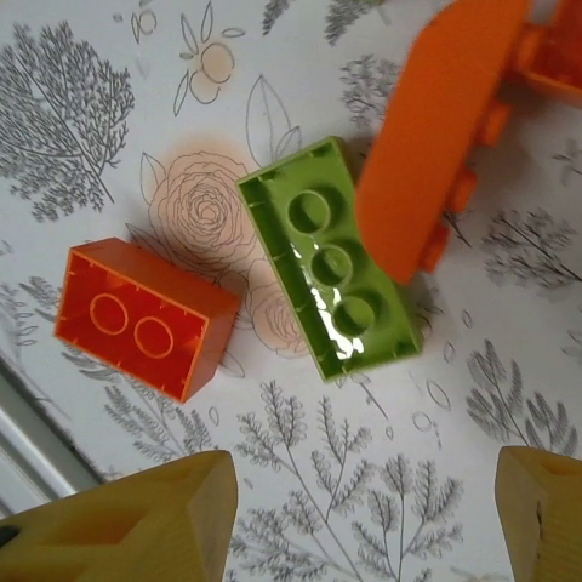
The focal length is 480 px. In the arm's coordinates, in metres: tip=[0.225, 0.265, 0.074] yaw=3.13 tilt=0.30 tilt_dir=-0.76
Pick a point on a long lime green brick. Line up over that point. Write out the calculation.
Long lime green brick: at (354, 315)
Where the gripper would land: (404, 360)
Offset right in the image ≈ -0.013 m
Offset up in the image ≈ 0.017 m
Image right, in the arm's axes = (cos(yaw), sin(yaw)) = (cos(3.13), sin(3.13)) = (-1.000, 0.012)
Image up, in the arm's axes = (-sin(yaw), cos(yaw)) = (-0.012, -1.000)
Move = offset right · image right + offset up · image up = -0.013 · (-1.000, 0.012) + 0.017 · (-0.012, -1.000) = (0.013, -0.017) m
New position = tip + move = (0.225, 0.265) + (0.013, -0.017) = (0.238, 0.248) m
Distance to move = √(0.013² + (-0.017)²) = 0.021 m
Lined up to begin with (within 0.02 m)? 0.021 ≥ 0.02, so no
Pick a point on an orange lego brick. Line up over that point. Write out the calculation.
Orange lego brick: at (136, 312)
Where the gripper would land: (404, 360)
Offset right in the image ≈ -0.078 m
Offset up in the image ≈ 0.018 m
Image right, in the arm's axes = (cos(yaw), sin(yaw)) = (cos(3.13), sin(3.13)) = (-1.000, 0.012)
Image up, in the arm's axes = (-sin(yaw), cos(yaw)) = (-0.012, -1.000)
Move = offset right · image right + offset up · image up = -0.078 · (-1.000, 0.012) + 0.018 · (-0.012, -1.000) = (0.078, -0.019) m
New position = tip + move = (0.225, 0.265) + (0.078, -0.019) = (0.303, 0.246) m
Distance to move = √(0.078² + (-0.019)²) = 0.080 m
Lined up to begin with (within 0.02 m)? 0.080 ≥ 0.02, so no
